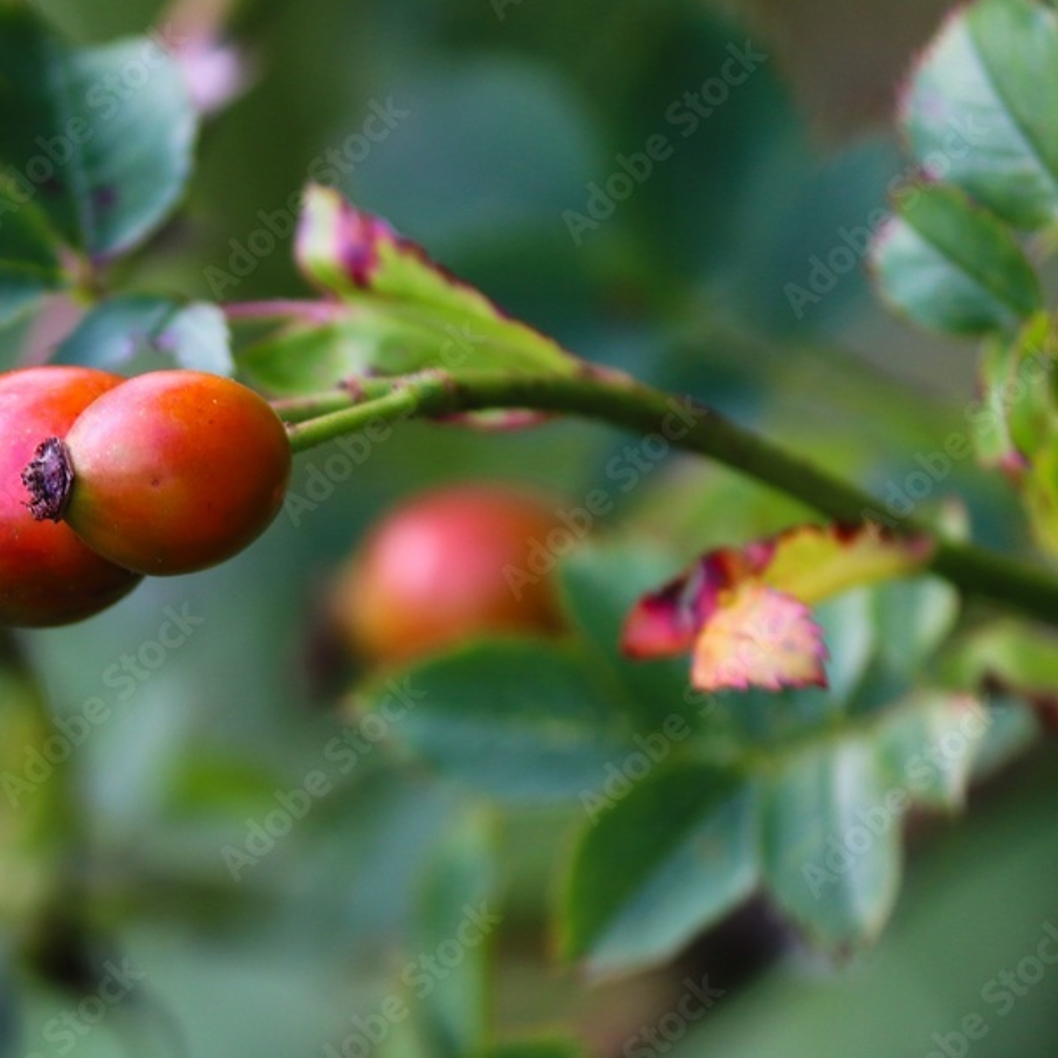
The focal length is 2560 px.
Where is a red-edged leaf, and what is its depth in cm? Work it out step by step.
Position in the image: (765, 604)
Opposite edges: (632, 657), (926, 538)
Span in the image = sqrt((926 - 632)^2 + (657 - 538)^2) = 317 px
True span ≈ 2.2 cm
Distance from the camera = focal length * true span / span in the image = 2560 * 2.2 / 317 = 17.8 cm
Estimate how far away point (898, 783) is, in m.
0.212
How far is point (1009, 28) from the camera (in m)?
0.194
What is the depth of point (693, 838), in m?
0.219
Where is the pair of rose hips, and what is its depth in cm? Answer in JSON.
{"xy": [81, 489], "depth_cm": 15.7}
